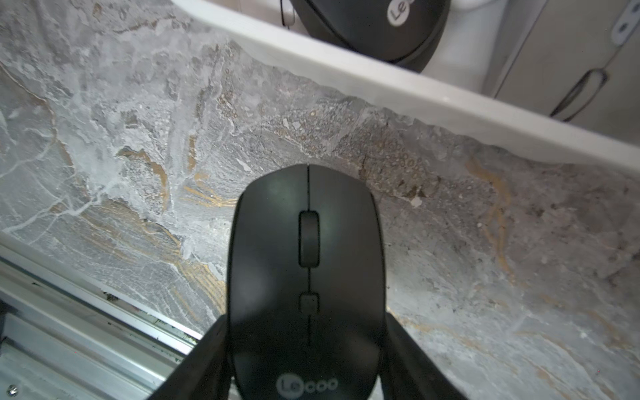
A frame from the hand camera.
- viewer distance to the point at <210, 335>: 0.078 metres
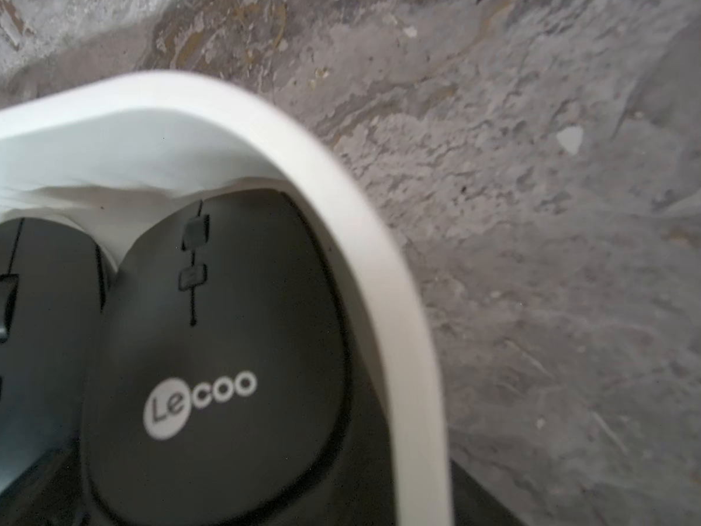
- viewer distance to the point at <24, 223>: 0.103 metres
